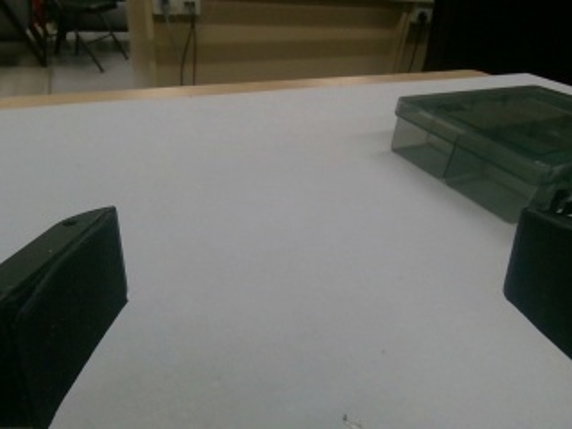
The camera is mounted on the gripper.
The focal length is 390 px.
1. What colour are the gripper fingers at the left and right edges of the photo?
Black
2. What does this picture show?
A translucent plastic box sits on the right of a pale tabletop, with two black gripper fingers in the foreground and part of a room behind.
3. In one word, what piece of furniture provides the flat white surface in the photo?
Table
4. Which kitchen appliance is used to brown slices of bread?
A toaster
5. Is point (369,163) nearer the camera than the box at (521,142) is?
no
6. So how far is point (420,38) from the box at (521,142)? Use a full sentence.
The real-world distance between point (420,38) and the box at (521,142) is approximately 1.859 m.
